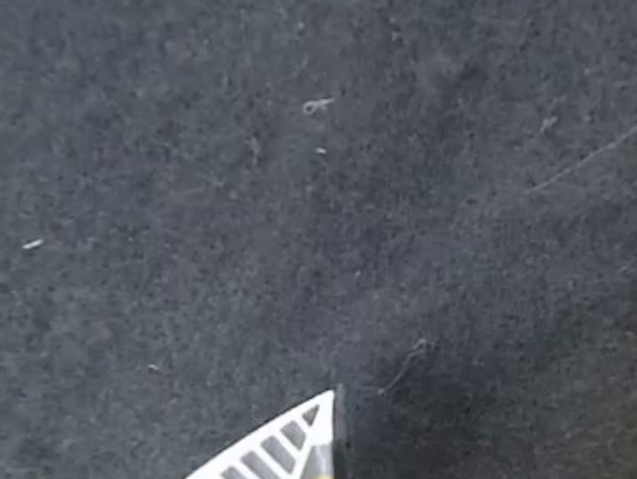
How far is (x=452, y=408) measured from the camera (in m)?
0.136

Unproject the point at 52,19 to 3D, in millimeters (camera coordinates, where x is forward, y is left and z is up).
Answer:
(148, 46, 38)

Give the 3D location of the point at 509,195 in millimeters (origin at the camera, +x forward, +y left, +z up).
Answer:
(136, -33, 8)

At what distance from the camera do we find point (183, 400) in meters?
0.143

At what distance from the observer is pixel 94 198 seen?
0.479 ft

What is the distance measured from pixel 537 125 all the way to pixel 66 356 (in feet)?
0.307

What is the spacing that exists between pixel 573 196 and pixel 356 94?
4.2cm

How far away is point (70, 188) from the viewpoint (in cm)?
14.7

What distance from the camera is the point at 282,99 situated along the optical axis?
0.142 m

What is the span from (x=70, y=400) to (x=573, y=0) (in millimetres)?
114

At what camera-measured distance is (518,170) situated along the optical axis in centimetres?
13.6

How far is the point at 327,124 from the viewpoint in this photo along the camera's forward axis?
0.141 meters

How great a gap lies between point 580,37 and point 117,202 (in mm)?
86

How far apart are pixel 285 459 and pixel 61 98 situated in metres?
0.078

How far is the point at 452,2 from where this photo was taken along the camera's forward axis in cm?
13.9

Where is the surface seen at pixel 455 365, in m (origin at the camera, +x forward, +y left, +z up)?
(0.136, -0.024, -0.022)

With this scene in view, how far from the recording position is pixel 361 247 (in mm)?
139

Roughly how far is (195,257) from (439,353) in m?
0.047
